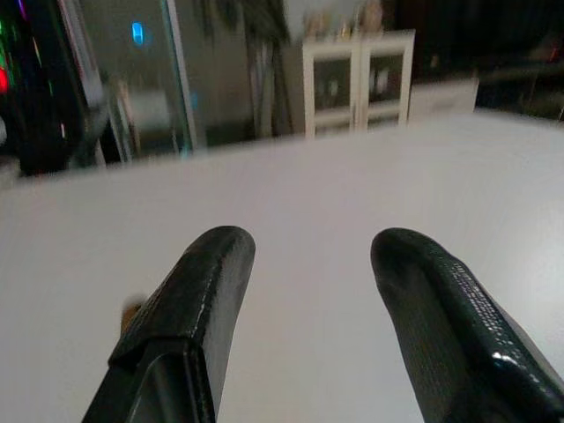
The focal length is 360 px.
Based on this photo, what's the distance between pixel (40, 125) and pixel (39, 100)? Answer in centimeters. 16.7 centimeters
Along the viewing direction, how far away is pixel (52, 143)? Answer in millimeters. 880 millimeters
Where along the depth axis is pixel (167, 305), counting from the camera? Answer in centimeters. 6.4 centimeters
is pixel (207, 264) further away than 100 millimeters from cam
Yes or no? no
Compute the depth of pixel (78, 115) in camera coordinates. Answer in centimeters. 102.2 centimeters
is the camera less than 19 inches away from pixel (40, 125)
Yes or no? no
